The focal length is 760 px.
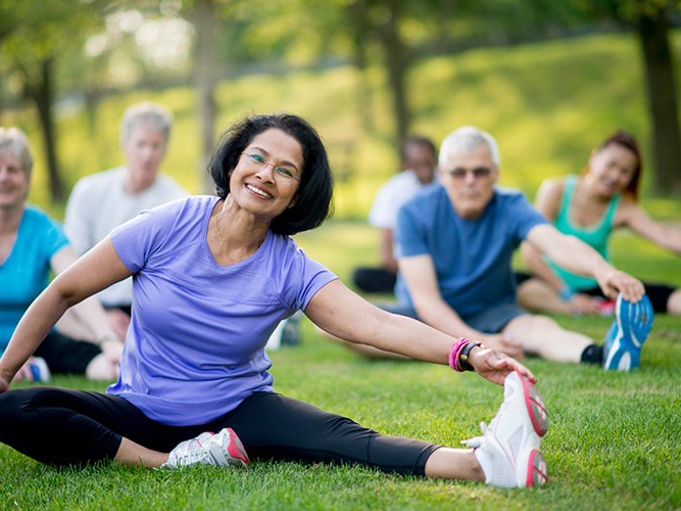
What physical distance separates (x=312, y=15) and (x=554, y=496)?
2351 cm

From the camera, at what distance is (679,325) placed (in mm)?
6102

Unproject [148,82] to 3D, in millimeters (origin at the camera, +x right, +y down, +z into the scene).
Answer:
(-11229, -10126, 44351)

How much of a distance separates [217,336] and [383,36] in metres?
22.8

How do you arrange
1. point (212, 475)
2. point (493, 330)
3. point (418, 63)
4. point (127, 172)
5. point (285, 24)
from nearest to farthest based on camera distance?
point (212, 475) → point (493, 330) → point (127, 172) → point (285, 24) → point (418, 63)

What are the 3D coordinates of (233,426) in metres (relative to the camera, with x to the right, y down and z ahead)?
(-0.46, 0.73, 3.24)

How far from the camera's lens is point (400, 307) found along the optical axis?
5.80 metres

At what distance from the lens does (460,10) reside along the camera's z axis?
2892 centimetres

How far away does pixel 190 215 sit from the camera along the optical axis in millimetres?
3244

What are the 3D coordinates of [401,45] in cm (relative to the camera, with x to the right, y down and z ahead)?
(201, -690, 2482)

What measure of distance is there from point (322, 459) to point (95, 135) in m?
38.5

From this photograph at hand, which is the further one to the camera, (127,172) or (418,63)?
(418,63)

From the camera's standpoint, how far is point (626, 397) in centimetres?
396

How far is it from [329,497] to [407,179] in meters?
6.53

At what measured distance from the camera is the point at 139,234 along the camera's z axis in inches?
124

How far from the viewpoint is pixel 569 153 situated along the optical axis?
25.1 m

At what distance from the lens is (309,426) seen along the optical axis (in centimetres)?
314

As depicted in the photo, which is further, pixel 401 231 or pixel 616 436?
pixel 401 231

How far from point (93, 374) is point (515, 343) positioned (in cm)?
288

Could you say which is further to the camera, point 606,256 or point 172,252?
point 606,256

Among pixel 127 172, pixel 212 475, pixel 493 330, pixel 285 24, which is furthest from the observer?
pixel 285 24

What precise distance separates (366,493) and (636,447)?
1195mm

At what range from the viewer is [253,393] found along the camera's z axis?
3.34 metres
